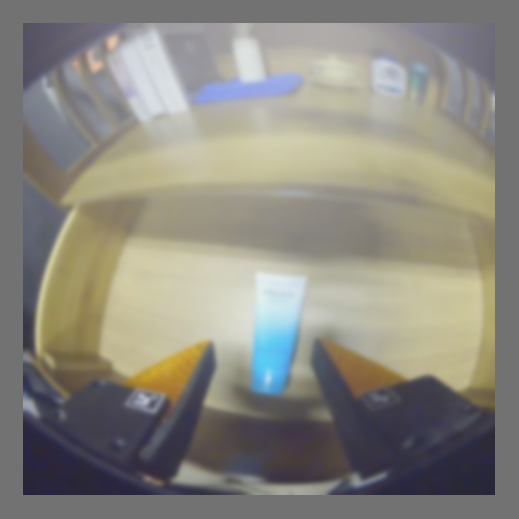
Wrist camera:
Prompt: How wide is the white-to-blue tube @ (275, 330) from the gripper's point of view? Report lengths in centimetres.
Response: approximately 3.9 cm

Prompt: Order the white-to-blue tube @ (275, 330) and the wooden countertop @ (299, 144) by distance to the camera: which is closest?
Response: the wooden countertop

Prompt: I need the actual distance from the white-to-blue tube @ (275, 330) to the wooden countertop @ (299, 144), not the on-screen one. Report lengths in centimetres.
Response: approximately 17.0 cm

